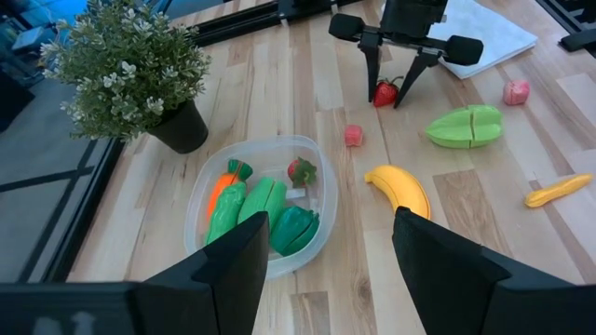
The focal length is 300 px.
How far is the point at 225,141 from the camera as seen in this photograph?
477mm

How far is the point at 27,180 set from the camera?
2252 mm

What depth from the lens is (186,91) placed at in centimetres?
37.9

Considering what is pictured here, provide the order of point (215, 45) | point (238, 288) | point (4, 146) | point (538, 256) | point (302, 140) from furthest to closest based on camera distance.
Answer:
1. point (4, 146)
2. point (215, 45)
3. point (302, 140)
4. point (538, 256)
5. point (238, 288)

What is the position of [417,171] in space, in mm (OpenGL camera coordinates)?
(138, -1, -356)

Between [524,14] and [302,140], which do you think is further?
[524,14]

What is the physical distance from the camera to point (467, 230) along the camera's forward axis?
302 mm

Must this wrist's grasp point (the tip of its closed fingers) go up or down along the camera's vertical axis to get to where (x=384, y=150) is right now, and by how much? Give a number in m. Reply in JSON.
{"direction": "up", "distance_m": 0.045}

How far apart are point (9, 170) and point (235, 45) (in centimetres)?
281.2

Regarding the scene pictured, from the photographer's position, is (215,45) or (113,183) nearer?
(113,183)

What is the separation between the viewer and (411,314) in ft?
0.898

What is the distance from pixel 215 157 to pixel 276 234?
0.471ft

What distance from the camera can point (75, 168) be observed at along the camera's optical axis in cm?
218.3

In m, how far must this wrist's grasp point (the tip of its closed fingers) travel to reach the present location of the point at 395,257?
0.225

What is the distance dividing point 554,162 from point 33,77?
4.576 metres

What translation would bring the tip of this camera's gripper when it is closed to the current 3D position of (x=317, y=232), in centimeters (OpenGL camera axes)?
(0.5, -4.0, -18.2)

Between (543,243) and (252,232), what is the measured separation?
310 mm

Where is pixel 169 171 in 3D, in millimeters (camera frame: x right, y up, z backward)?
(-206, -2, -474)

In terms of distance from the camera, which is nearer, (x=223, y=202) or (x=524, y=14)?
(x=223, y=202)

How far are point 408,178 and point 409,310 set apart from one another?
13.0 centimetres

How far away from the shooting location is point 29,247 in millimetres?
1836

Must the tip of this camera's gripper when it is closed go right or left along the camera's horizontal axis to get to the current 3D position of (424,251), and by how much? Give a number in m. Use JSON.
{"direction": "right", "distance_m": 0.024}

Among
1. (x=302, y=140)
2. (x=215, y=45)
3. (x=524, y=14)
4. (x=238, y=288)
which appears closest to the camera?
(x=238, y=288)

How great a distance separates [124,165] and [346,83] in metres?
0.399

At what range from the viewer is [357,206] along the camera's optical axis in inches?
13.84

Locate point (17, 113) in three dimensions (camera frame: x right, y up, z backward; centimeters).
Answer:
(-280.5, 56.1, -295.3)

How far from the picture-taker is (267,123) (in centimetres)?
47.5
